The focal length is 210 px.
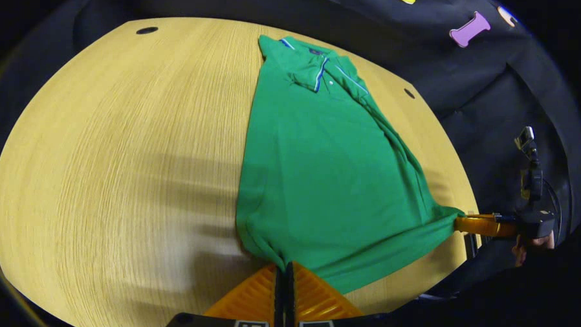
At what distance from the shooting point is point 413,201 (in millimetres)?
263

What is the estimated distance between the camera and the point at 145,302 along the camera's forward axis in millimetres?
93

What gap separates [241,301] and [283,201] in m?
0.114

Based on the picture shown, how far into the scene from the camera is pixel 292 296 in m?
0.090

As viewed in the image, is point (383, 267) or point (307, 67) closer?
point (383, 267)

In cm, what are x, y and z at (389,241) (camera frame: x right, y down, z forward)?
(11.5, 9.8, 20.1)

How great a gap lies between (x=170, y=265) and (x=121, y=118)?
0.595 feet

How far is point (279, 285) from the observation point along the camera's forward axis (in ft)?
0.347

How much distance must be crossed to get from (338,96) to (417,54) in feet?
1.855

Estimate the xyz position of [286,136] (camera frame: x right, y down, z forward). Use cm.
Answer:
(-0.4, -3.6, 23.7)

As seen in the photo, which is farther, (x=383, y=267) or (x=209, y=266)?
(x=383, y=267)

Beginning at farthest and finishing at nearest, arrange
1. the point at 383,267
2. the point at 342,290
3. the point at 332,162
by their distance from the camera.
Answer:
the point at 332,162
the point at 383,267
the point at 342,290

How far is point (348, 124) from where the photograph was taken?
299 mm

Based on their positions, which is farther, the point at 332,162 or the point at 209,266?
the point at 332,162

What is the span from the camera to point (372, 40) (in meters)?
0.541

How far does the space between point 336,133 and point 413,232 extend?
0.181 m

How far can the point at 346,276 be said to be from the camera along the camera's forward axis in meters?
0.163

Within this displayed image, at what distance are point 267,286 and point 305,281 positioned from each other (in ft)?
0.080

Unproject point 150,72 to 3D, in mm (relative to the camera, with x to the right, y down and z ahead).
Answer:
(-199, -156, 222)

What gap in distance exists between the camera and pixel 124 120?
169 mm

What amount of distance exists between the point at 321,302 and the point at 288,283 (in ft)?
0.096

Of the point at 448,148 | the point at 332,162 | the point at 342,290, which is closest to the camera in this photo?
the point at 342,290

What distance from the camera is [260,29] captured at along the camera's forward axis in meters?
0.457
